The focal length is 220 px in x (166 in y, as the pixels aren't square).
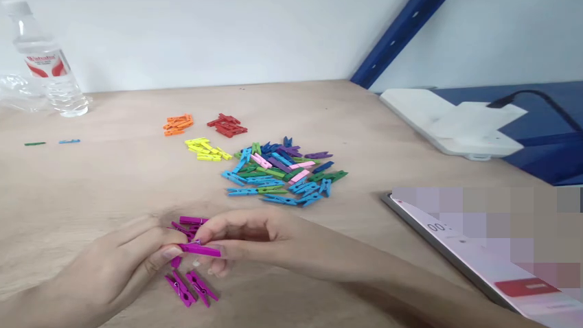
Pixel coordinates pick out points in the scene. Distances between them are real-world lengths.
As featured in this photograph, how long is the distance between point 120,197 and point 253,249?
0.18m

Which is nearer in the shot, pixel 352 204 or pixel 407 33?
pixel 352 204

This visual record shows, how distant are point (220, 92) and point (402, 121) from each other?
34.2cm

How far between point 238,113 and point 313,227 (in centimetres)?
32.1

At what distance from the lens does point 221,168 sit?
311 millimetres

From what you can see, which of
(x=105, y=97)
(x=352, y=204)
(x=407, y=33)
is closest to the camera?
(x=352, y=204)

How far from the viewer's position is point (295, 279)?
0.751 feet

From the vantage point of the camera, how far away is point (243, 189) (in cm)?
28.7

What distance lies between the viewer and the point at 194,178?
0.28 m

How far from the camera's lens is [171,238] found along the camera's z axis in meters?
0.14

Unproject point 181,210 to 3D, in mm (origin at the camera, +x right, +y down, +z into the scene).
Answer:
(-116, 74, 238)

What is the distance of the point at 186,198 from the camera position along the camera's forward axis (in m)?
0.25

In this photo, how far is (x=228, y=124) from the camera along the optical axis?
389 mm

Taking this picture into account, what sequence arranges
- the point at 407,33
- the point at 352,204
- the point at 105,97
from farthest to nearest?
the point at 407,33 > the point at 105,97 > the point at 352,204

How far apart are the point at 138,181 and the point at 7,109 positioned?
0.36m

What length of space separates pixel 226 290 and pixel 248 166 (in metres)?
0.19

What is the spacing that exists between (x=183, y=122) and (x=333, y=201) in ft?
0.89

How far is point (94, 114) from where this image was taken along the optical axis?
31.5cm

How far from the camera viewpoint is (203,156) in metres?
0.31

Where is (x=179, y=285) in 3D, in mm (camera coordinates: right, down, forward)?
(-88, 143, 177)

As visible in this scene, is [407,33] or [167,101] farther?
[407,33]

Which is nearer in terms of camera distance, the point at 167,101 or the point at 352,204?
the point at 352,204

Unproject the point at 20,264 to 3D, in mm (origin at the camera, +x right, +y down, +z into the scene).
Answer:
(-249, 141, 127)
